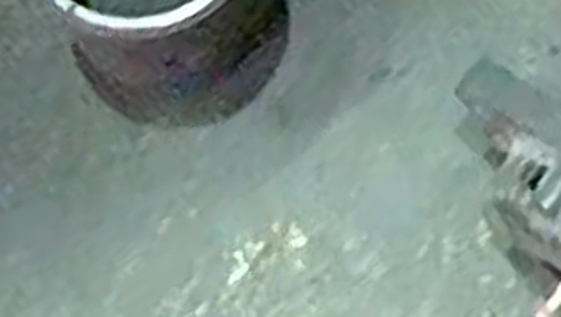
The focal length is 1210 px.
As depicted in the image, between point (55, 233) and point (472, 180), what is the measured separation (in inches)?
8.53

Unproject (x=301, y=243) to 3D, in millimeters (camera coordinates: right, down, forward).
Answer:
(11, 44, 623)

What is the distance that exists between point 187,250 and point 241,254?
2.8 cm

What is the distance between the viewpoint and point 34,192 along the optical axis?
637mm

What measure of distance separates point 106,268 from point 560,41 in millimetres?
262

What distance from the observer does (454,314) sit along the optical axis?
0.612 meters

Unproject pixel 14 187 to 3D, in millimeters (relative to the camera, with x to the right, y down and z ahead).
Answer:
(-140, 15, 639)

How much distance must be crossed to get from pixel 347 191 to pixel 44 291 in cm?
16.3

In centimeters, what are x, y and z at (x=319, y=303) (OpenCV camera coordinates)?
(2.0, 7.3, 61.8)

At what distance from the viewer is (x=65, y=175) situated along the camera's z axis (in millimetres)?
638

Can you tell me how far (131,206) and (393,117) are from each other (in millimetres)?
144

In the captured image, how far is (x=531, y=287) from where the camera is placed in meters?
0.609

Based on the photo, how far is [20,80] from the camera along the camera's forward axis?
0.648 m

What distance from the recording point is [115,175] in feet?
2.084

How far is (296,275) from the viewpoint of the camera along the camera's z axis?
2.038 feet

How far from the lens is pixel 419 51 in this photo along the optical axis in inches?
24.93

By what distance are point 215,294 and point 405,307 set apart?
96mm

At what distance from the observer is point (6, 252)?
0.630m
